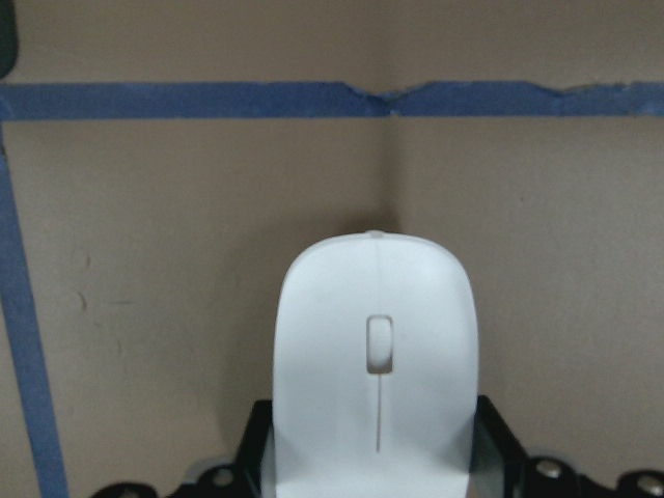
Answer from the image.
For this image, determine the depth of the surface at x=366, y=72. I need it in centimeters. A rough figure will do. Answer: roughly 14 cm
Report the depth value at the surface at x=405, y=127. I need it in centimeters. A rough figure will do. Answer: roughly 14 cm
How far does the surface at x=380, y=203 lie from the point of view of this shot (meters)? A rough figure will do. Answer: roughly 0.15 m
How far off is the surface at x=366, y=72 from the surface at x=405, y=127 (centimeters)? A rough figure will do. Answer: roughly 2 cm
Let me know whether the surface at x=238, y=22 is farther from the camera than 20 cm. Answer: no
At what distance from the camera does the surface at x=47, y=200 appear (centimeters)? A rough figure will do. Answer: roughly 14 cm
